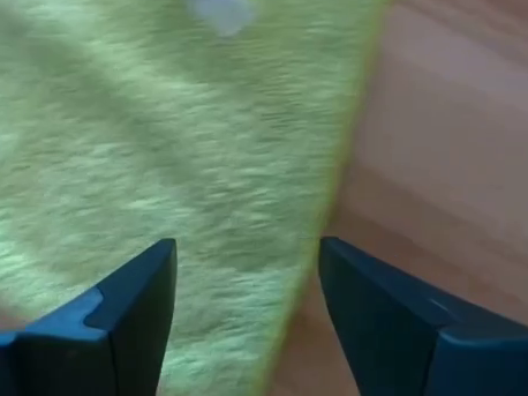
The green cloth at 69,129 closer than 60 mm to the fingertips?
No.
